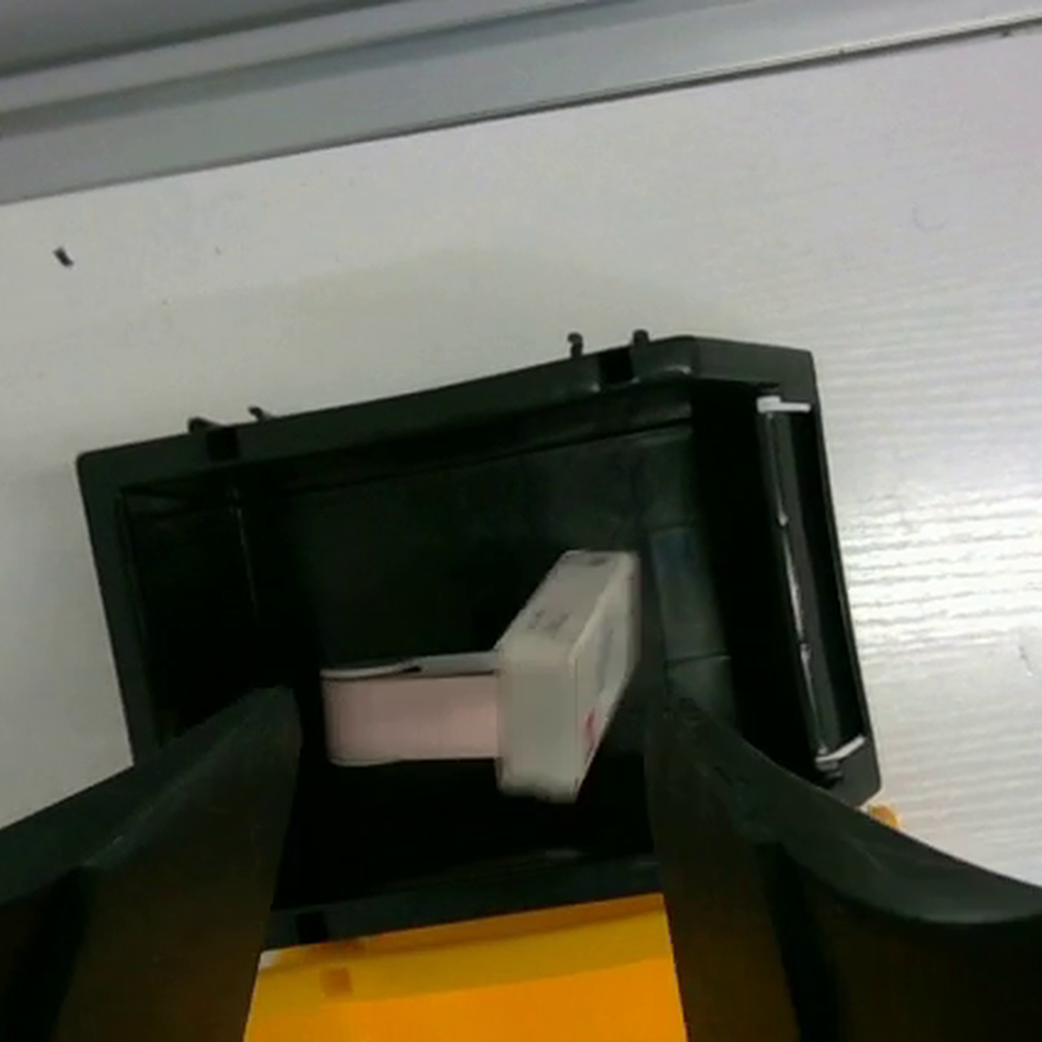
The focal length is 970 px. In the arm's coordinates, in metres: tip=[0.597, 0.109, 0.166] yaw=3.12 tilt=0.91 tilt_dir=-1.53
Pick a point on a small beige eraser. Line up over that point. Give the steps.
Small beige eraser: at (571, 669)
Spot straight below the gripper: (499, 685)
Error right in the image ≈ 0.016 m
Error up in the image ≈ 0.004 m
Image right, in the arm's axes = (cos(yaw), sin(yaw)) = (cos(3.12), sin(3.12)) = (-1.000, 0.022)
Image up, in the arm's axes = (-sin(yaw), cos(yaw)) = (-0.022, -1.000)
Move = error right × image right + error up × image up = 0.016 × (-1.000, 0.022) + 0.004 × (-0.022, -1.000) = (-0.016, -0.004) m
Goal = tip + move = (0.597, 0.109) + (-0.016, -0.004) = (0.581, 0.105) m
Length of the move = √((-0.016)² + (-0.004)²) = 0.016 m
Already lined up (within 0.02 m)? 0.016 < 0.02, so yes
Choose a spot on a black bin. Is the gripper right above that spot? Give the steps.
Black bin: at (175, 578)
Spot straight below the gripper: (499, 685)
Error right in the image ≈ -0.081 m
Error up in the image ≈ 0.026 m
Image right, in the arm's axes = (cos(yaw), sin(yaw)) = (cos(3.12), sin(3.12)) = (-1.000, 0.022)
Image up, in the arm's axes = (-sin(yaw), cos(yaw)) = (-0.022, -1.000)
Move = error right × image right + error up × image up = -0.081 × (-1.000, 0.022) + 0.026 × (-0.022, -1.000) = (0.080, -0.028) m
Goal = tip + move = (0.597, 0.109) + (0.080, -0.028) = (0.677, 0.081) m
Length of the move = √(0.080² + (-0.028)²) = 0.085 m
Lined up (within 0.02 m)? 0.085 ≥ 0.02, so no
